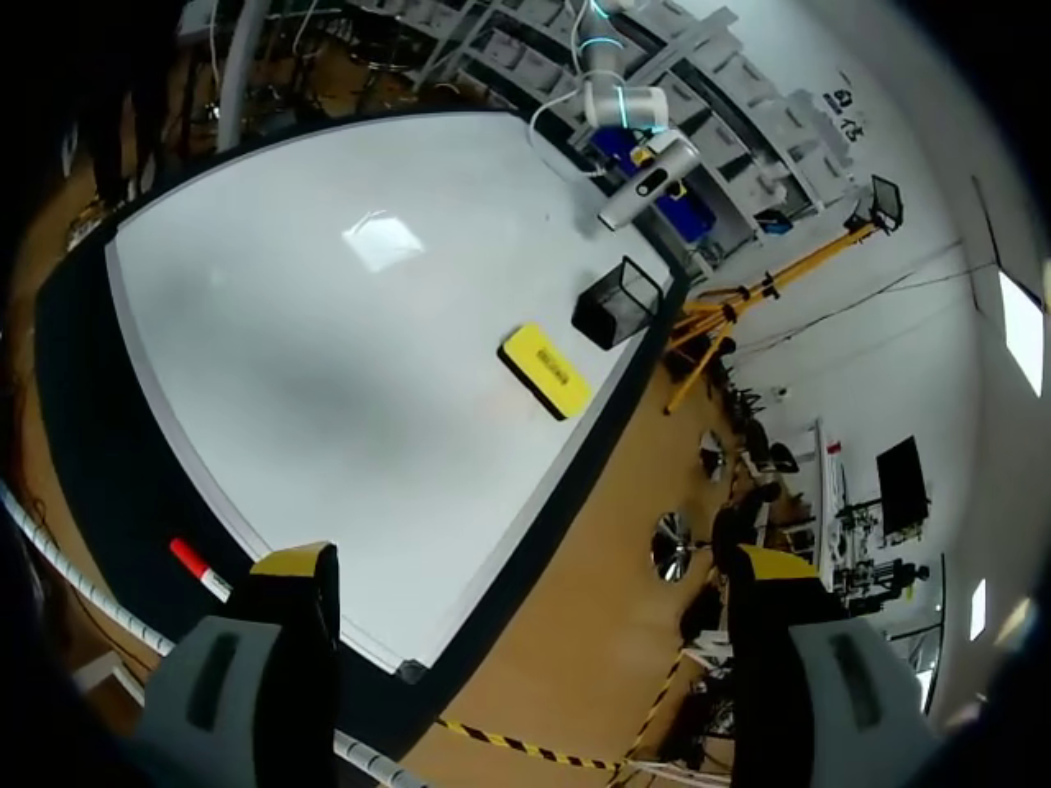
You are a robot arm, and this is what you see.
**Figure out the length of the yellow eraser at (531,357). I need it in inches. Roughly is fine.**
4

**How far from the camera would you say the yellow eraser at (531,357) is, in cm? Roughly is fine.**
36

